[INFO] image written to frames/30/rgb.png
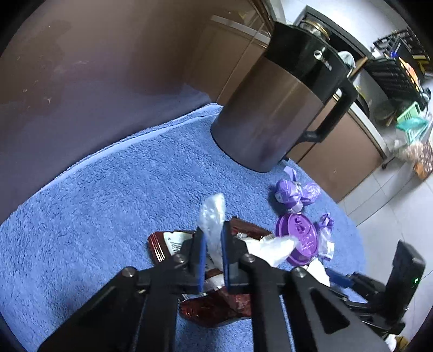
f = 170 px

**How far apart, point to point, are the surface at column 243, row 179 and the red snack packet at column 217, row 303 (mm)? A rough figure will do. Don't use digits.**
one hundred eighty-one millimetres

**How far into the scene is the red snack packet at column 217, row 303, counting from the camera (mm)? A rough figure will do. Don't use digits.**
ninety-six millimetres

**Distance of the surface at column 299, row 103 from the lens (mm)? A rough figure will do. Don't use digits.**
one hundred ninety-five millimetres

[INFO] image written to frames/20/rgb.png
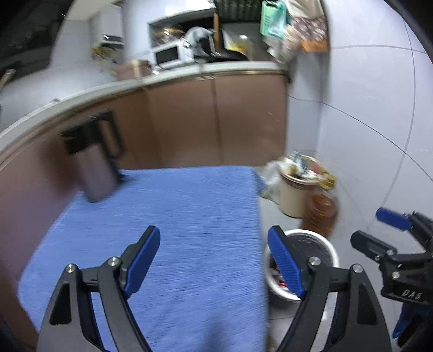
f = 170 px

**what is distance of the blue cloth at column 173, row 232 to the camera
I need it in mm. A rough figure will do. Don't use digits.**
three hundred five millimetres

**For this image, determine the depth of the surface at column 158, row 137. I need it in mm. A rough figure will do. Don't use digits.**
one thousand one hundred twenty-two millimetres

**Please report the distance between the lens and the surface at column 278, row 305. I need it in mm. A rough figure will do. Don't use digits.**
four hundred ninety-three millimetres

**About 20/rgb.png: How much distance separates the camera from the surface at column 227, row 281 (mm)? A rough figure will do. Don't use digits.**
two hundred fourteen millimetres

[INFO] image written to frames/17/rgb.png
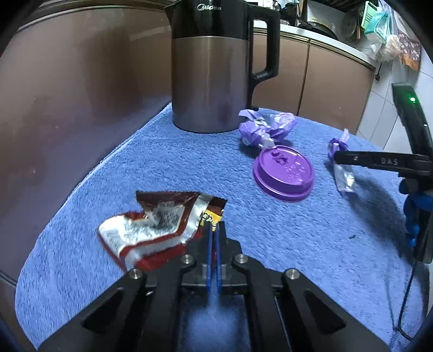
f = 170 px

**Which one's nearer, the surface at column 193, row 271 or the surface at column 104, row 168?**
the surface at column 193, row 271

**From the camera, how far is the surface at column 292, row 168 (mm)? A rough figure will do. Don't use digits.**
one hundred eighty millimetres

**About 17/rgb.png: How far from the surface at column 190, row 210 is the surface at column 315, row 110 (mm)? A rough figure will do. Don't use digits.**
one thousand thirty-one millimetres

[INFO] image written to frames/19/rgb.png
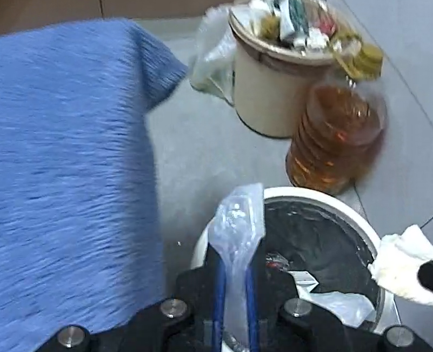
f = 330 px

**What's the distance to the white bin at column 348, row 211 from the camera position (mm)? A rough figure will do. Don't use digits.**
four hundred seven millimetres

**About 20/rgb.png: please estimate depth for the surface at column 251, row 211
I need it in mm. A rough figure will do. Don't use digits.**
three hundred twenty-six millimetres

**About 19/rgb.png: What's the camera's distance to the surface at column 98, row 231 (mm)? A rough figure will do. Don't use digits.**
one hundred sixty-six millimetres

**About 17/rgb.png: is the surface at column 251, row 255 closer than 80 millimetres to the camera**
no

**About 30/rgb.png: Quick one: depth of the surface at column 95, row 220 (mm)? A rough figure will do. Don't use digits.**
one hundred sixteen millimetres

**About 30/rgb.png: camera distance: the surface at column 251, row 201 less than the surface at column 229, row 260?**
no

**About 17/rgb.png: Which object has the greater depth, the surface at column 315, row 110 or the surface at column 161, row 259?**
the surface at column 315, row 110

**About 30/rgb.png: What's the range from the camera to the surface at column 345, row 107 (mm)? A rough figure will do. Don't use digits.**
two hundred twenty millimetres

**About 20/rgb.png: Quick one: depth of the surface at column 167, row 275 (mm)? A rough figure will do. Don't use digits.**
two hundred thirty-one millimetres

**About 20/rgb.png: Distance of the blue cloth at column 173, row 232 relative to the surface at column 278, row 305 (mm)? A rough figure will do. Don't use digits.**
five hundred forty-nine millimetres

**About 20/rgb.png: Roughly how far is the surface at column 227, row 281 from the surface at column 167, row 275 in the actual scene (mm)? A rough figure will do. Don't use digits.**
ninety-six millimetres

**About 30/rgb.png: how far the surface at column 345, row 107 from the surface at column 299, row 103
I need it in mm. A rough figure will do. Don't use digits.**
one hundred thirty-six millimetres

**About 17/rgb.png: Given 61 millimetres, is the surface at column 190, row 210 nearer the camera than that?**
no

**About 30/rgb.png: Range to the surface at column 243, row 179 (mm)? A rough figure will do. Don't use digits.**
two hundred forty-seven millimetres

